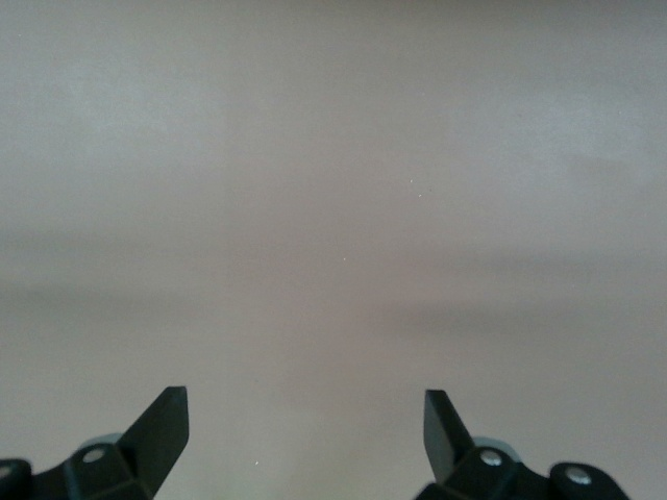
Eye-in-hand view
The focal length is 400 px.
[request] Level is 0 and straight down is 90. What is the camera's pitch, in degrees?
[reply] 79
